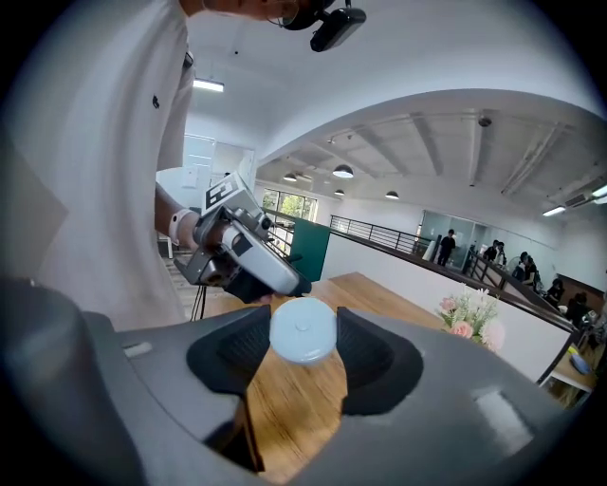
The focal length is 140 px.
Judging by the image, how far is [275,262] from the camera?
13.9 centimetres

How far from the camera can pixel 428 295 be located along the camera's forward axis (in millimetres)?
620

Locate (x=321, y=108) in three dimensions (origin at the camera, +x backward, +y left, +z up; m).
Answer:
(-1.444, -0.221, 1.637)

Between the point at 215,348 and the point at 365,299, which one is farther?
the point at 365,299

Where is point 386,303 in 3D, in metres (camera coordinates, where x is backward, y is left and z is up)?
(-0.600, -0.398, -0.312)

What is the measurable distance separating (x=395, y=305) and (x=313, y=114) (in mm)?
2229

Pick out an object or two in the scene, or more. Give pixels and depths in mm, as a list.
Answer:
- case [302,330]: 88 mm

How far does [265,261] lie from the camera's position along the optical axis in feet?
0.461

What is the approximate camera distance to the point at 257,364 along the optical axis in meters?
0.073

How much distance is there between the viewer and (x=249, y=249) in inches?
5.80

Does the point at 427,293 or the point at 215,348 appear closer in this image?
the point at 215,348

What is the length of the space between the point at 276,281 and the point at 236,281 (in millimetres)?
78

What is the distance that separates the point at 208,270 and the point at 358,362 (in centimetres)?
18.0

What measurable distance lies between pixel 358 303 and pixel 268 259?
0.582 meters

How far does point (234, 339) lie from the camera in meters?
0.059

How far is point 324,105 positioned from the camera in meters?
1.384

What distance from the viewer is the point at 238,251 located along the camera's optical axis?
150 millimetres

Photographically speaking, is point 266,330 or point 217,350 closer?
point 217,350
